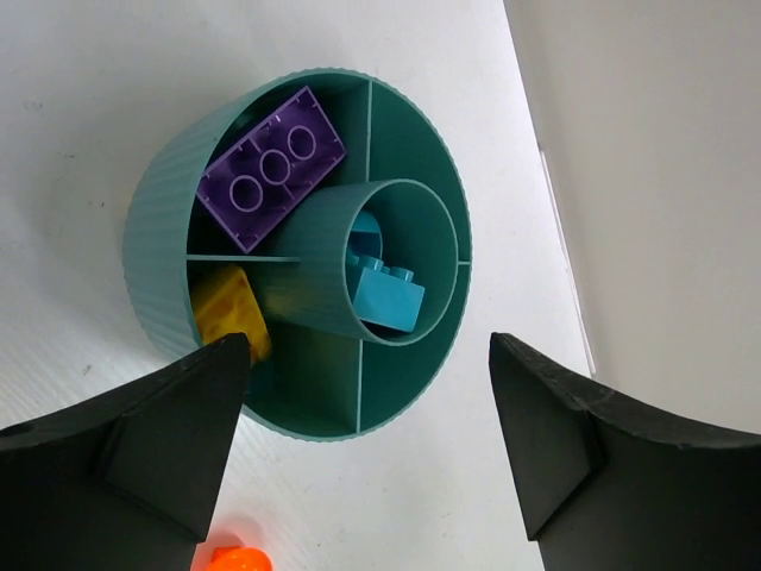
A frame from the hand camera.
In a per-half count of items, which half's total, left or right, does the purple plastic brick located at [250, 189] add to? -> left
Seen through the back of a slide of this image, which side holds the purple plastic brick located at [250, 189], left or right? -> right
